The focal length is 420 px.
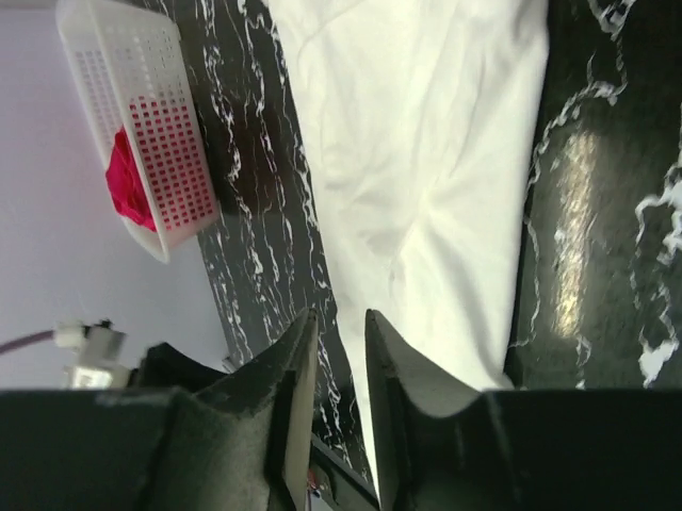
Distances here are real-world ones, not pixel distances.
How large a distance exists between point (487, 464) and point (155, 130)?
585 mm

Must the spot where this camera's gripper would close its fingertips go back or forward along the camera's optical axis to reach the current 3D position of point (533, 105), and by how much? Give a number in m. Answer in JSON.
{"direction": "forward", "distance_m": 0.074}

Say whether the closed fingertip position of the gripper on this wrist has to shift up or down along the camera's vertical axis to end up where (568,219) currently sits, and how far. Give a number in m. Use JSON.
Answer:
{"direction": "up", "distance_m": 0.043}

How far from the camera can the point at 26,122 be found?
2.051 ft

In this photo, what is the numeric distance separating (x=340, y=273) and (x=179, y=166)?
0.298 m

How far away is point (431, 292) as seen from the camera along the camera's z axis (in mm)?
322

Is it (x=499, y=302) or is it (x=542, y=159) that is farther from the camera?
(x=499, y=302)

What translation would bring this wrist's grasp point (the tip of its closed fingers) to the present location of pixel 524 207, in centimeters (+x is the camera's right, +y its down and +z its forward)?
(11.3, -5.2, 10.8)

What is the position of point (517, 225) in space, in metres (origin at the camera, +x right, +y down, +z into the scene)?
(0.106, -0.021, 0.256)

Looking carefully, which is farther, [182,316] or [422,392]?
[182,316]

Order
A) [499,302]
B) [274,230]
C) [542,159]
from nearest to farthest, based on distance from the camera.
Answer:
[542,159]
[499,302]
[274,230]

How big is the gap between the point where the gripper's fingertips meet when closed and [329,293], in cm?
33.0

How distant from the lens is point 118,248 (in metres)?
0.754

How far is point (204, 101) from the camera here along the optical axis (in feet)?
1.817

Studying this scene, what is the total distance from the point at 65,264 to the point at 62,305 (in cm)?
7.4

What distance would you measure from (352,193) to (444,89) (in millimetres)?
129

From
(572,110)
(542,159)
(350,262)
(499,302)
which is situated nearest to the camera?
(572,110)

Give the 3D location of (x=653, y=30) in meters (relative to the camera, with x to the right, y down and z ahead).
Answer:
(0.135, -0.101, 0.181)

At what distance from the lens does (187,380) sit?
35.4 centimetres

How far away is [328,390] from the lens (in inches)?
22.56

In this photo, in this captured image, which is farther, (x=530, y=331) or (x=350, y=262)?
(x=350, y=262)

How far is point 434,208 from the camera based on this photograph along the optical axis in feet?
0.963

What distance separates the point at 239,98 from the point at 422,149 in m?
0.284

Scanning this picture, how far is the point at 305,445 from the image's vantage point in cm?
11.5

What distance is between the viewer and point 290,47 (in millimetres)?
365

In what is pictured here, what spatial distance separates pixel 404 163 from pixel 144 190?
380 millimetres

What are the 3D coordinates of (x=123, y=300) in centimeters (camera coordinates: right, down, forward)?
(-42.0, 7.7, 78.3)
